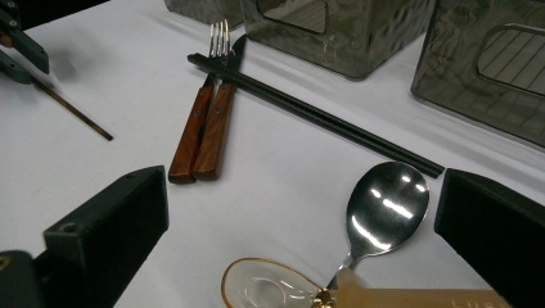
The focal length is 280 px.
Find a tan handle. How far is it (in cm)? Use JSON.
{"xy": [180, 171], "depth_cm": 17.6}
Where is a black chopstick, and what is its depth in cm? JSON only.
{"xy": [252, 86], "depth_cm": 23.2}
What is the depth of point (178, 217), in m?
0.166
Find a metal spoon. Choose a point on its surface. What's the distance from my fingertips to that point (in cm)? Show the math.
Where the fingertips would meet: at (294, 170), depth ≈ 11.2 cm
Metal spoon: at (387, 208), depth ≈ 13.9 cm
Ahead = object depth - fingertip depth = 13.9 - 11.2 = 2.7 cm
Right of the fingertips ≈ 4.9 cm
Down from the fingertips ≈ 2.1 cm
Straight-line distance = √(ahead² + right² + down²) = √(2.7² + 4.9² + 2.1²) = 6.0 cm
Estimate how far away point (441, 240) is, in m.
0.135
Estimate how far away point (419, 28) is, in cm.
25.3
